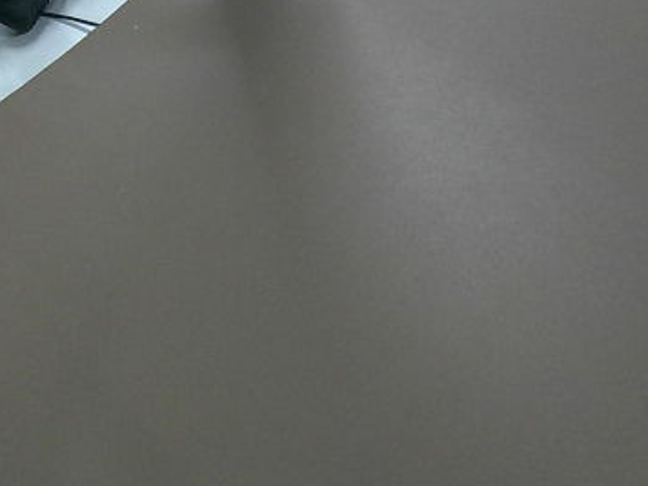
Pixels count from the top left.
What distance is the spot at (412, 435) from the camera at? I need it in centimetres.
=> 36.7
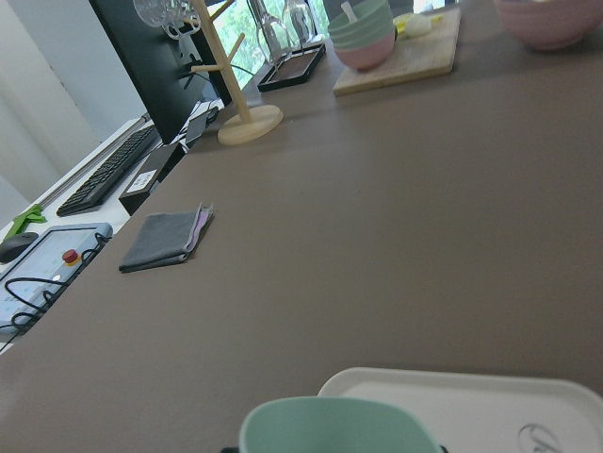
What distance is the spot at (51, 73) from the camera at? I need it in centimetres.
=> 204.1
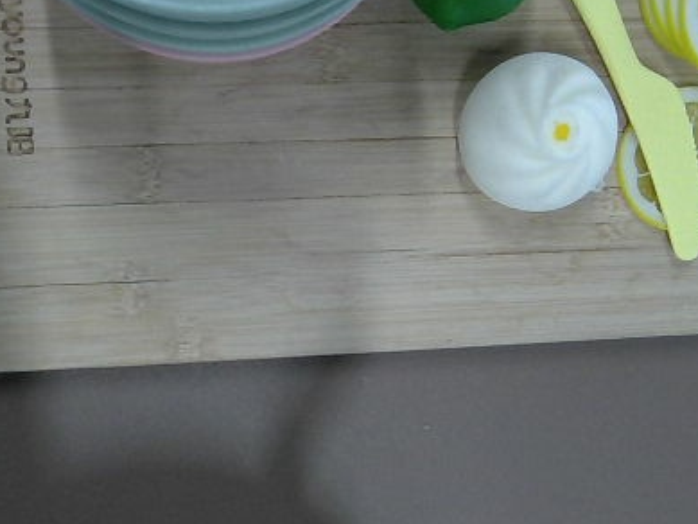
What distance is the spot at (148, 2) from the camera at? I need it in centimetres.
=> 20.0
